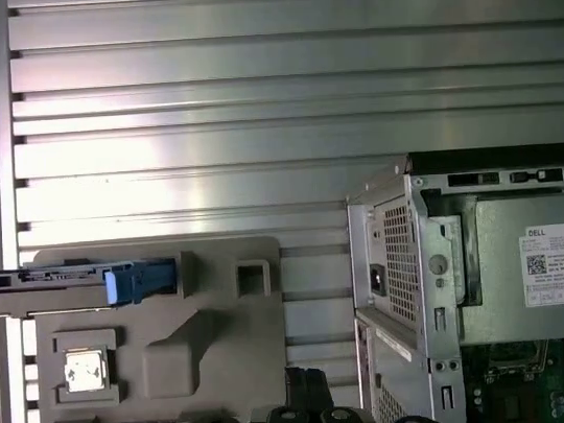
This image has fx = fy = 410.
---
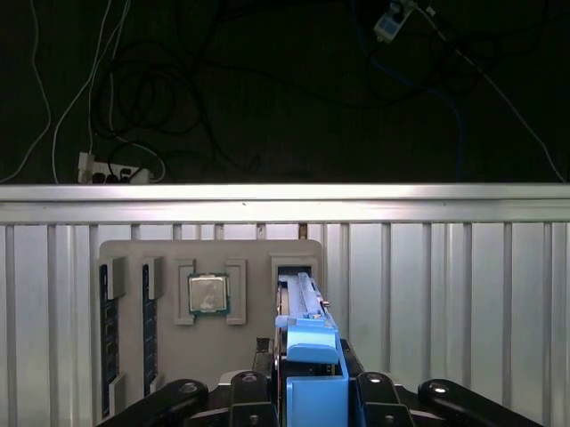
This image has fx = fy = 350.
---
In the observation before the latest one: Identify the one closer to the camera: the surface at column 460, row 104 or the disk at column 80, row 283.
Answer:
the disk at column 80, row 283
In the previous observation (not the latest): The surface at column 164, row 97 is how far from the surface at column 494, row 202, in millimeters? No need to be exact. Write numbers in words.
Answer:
two hundred ninety-three millimetres
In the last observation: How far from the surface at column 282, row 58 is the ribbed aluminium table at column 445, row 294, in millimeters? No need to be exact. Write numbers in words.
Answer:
one thousand thirty-three millimetres
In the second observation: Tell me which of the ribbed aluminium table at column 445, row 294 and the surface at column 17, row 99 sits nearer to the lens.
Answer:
the ribbed aluminium table at column 445, row 294
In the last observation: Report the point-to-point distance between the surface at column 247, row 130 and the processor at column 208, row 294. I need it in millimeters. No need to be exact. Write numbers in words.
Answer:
nine hundred twenty-six millimetres
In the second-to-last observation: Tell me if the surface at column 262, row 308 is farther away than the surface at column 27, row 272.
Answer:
yep
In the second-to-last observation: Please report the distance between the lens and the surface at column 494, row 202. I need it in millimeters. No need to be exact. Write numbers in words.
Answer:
two hundred twenty millimetres
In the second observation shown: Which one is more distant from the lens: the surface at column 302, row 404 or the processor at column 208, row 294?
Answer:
the processor at column 208, row 294
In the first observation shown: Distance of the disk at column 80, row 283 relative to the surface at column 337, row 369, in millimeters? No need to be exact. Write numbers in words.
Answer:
two hundred forty-one millimetres
